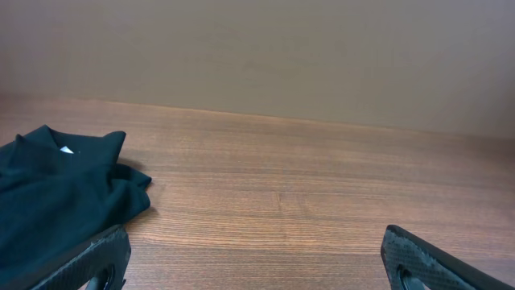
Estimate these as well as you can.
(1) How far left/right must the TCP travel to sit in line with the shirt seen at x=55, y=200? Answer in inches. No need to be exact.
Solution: left by 8
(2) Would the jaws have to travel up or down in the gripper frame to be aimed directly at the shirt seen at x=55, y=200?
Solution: down
